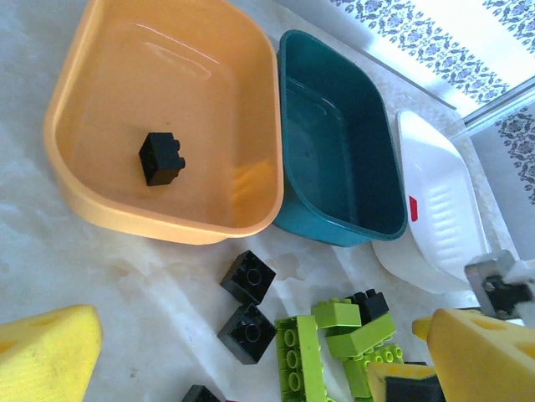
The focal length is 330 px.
<question>Give the depth of the orange-yellow container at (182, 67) relative to the camera. Roughly is fine.</question>
<answer>~13 inches</answer>
<question>How far do you have to raise or lower the gripper, in its own frame, to point straight at the orange-yellow container? Roughly is fine.</question>
<answer>2 inches up</answer>
<question>For the next grasp on the orange-yellow container, shift left or shift right?</question>
<answer>left</answer>
